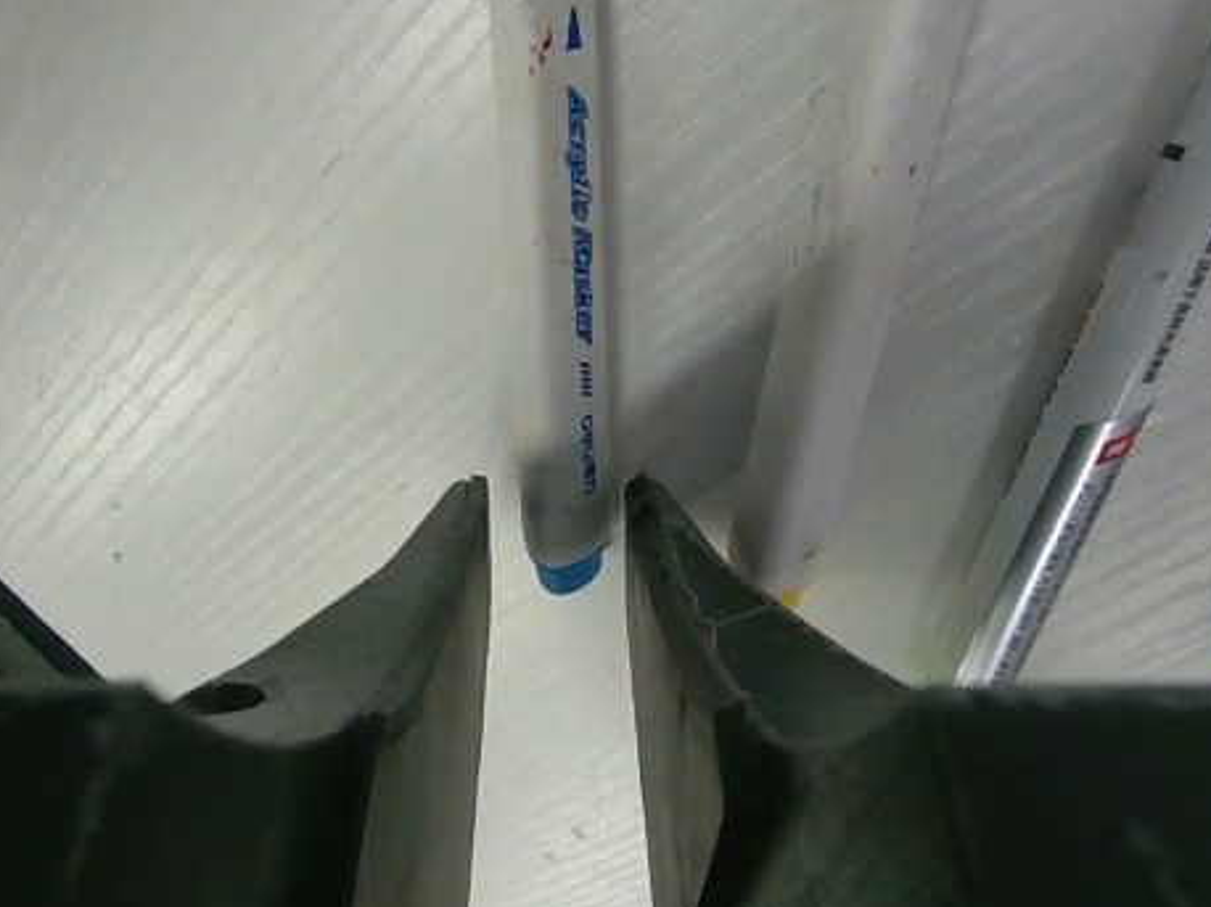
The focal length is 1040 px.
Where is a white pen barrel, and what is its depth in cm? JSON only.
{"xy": [551, 191], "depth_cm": 13.0}
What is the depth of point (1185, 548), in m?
0.128
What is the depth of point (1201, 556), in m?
0.128
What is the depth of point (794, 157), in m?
0.123
